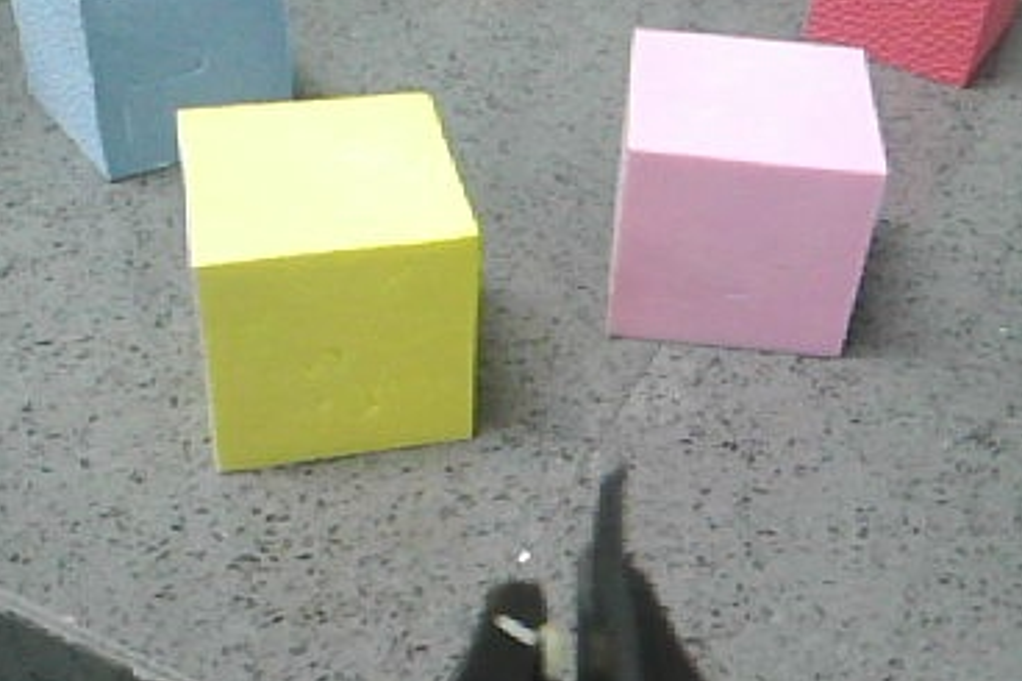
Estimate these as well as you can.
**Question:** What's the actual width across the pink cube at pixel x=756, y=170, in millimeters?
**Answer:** The pink cube at pixel x=756, y=170: about 62 mm.

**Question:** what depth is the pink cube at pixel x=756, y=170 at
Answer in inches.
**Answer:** About 12.8 in from the camera.

